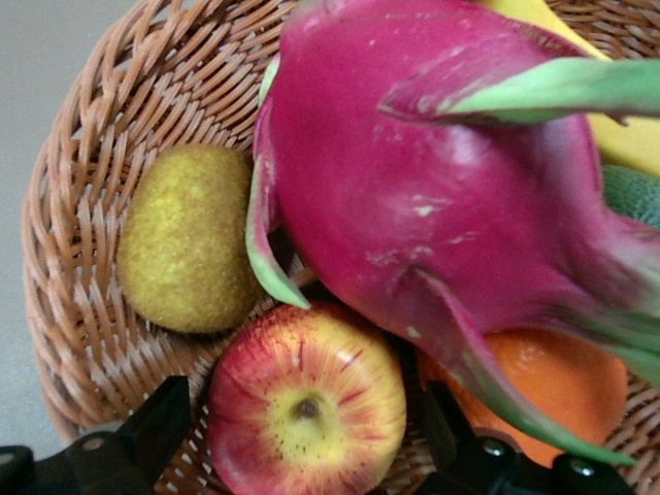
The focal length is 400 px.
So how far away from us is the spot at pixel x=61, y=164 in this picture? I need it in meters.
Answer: around 0.125 m
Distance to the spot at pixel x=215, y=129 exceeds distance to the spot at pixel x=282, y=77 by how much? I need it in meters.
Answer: around 0.048 m
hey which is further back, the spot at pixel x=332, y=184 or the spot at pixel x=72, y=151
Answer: the spot at pixel x=72, y=151
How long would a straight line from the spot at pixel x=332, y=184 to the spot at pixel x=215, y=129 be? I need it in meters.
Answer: around 0.087 m
